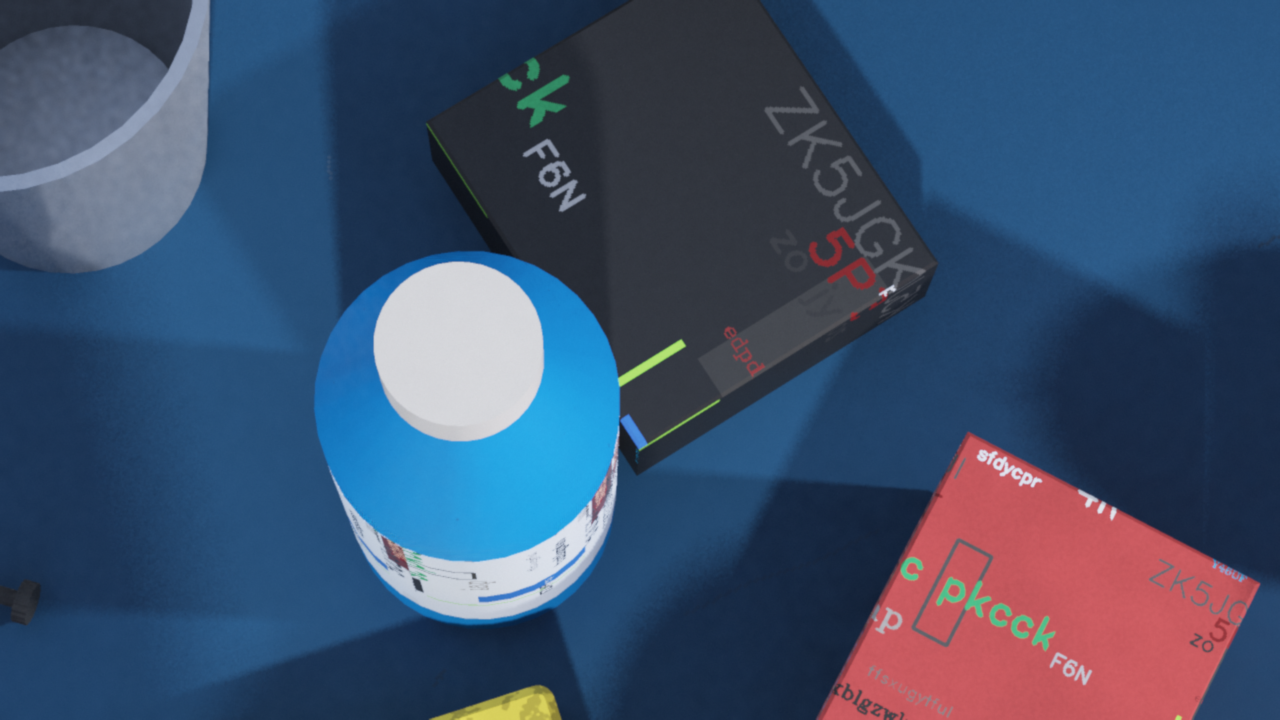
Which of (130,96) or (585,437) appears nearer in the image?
(585,437)

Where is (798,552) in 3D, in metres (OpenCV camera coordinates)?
(0.035, 0.043, 0.705)

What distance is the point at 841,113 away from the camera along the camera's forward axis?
72.8 cm

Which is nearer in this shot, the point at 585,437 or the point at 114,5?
the point at 585,437

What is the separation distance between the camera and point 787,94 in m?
0.70

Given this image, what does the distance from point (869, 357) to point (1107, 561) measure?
0.10 meters

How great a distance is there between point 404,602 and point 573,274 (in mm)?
81

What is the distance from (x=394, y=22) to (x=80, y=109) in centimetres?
7.4

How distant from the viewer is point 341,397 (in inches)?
23.49

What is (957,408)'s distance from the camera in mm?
713

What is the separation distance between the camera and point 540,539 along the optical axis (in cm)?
61.2

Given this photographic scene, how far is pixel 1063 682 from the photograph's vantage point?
63.5 centimetres

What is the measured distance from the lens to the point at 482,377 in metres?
0.56

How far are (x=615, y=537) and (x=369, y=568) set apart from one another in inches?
2.16

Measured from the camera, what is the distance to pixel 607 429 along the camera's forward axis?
0.60 metres

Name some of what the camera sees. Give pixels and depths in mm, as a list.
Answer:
- box (686,207): 691 mm

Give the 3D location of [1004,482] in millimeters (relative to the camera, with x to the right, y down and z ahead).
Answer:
(74, 25, 644)
